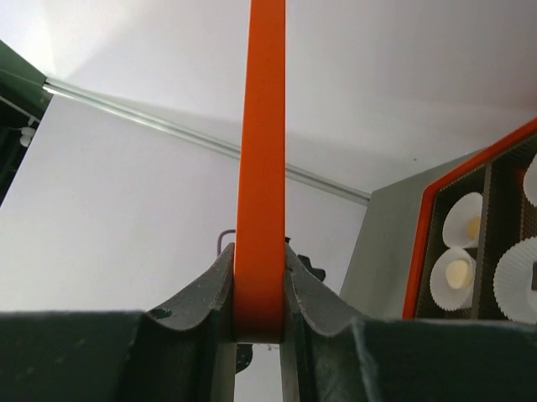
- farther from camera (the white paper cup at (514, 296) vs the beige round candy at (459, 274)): The beige round candy
